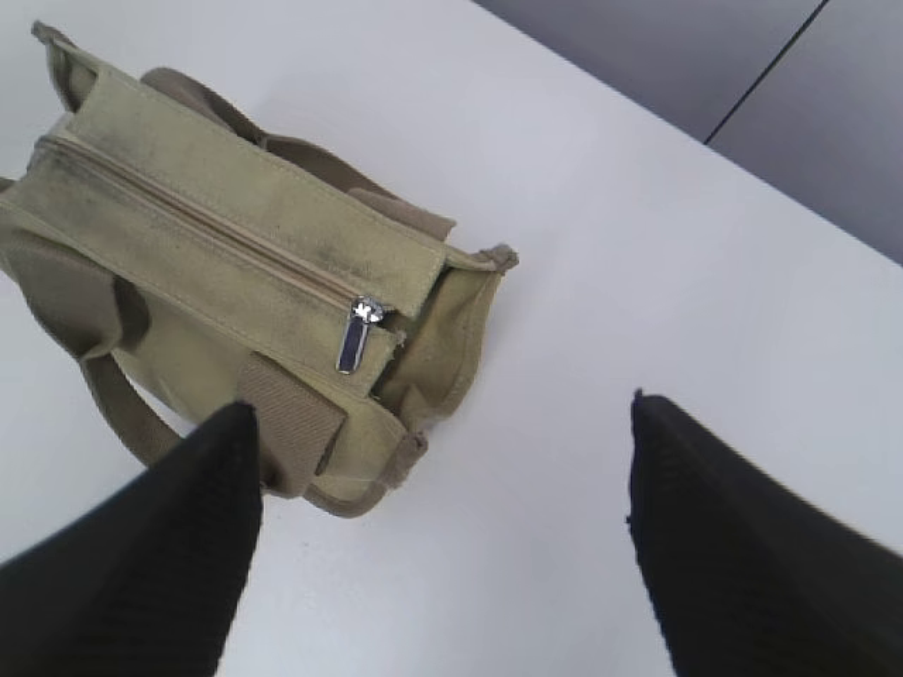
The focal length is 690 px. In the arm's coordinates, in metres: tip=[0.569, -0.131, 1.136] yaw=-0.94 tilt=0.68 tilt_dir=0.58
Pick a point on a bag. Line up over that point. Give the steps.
Bag: at (184, 268)
Where the gripper would land: (419, 484)
Gap right in the image ≈ -0.109 m
Gap up in the image ≈ 0.095 m
Image right, in the arm's axes = (cos(yaw), sin(yaw)) = (cos(-0.94), sin(-0.94)) = (0.590, -0.808)
Image up, in the arm's axes = (-sin(yaw), cos(yaw)) = (0.808, 0.590)
Move = gap right × image right + gap up × image up = -0.109 × (0.590, -0.808) + 0.095 × (0.808, 0.590) = (0.012, 0.144) m
New position = tip + move = (0.569, -0.131) + (0.012, 0.144) = (0.581, 0.013) m
Length of the move = √(0.012² + 0.144²) = 0.144 m
Lined up already (within 0.02 m)? 0.144 ≥ 0.02, so no
